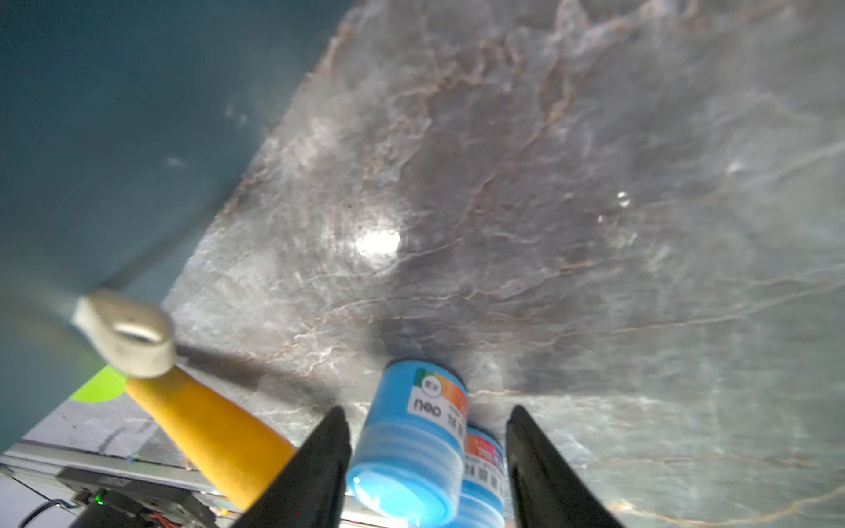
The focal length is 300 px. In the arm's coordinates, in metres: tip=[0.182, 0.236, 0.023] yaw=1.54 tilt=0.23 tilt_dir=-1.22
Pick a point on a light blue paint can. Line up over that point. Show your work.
Light blue paint can: pixel (406, 466)
Where the gripper would land: (425, 427)
Gap right in the image ≈ -0.002 m
Gap up in the image ≈ 0.007 m (measured parallel to the ground, though from here the point appears below the landing spot)
Image right, in the arm's axes = (cos(yaw), sin(yaw)) = (cos(1.54), sin(1.54)) = (0.031, 1.000)
Image up, in the arm's axes = (-sin(yaw), cos(yaw)) = (-1.000, 0.031)
Move = gap right × image right + gap up × image up = -0.002 × (0.031, 1.000) + 0.007 × (-1.000, 0.031) = (-0.007, -0.002) m
New position = tip + move = (0.182, 0.236) + (-0.007, -0.002) = (0.175, 0.234) m
Distance to move = √((-0.007)² + (-0.002)²) = 0.007 m
Lined up before moving (within 0.02 m)? 0.007 < 0.02, so yes
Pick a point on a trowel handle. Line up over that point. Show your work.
Trowel handle: pixel (127, 328)
Where the gripper would land: (425, 427)
Gap right in the image ≈ -0.058 m
Gap up in the image ≈ 0.049 m
Image right, in the arm's axes = (cos(yaw), sin(yaw)) = (cos(1.54), sin(1.54)) = (0.031, 1.000)
Image up, in the arm's axes = (-sin(yaw), cos(yaw)) = (-1.000, 0.031)
Move = gap right × image right + gap up × image up = -0.058 × (0.031, 1.000) + 0.049 × (-1.000, 0.031) = (-0.051, -0.056) m
New position = tip + move = (0.182, 0.236) + (-0.051, -0.056) = (0.131, 0.180) m
Distance to move = √((-0.051)² + (-0.056)²) = 0.076 m
Lined up before moving (within 0.02 m)? 0.076 ≥ 0.02, so no
